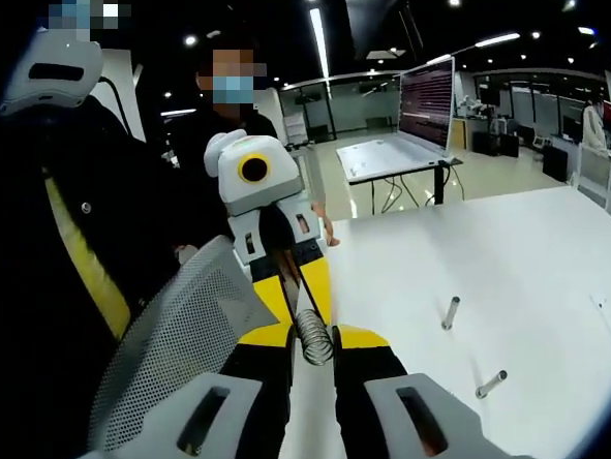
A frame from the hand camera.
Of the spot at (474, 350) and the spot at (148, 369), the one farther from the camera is the spot at (474, 350).
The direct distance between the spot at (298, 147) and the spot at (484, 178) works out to 268 centimetres.
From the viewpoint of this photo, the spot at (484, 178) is 232 centimetres away.
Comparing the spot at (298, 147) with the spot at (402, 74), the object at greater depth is the spot at (298, 147).
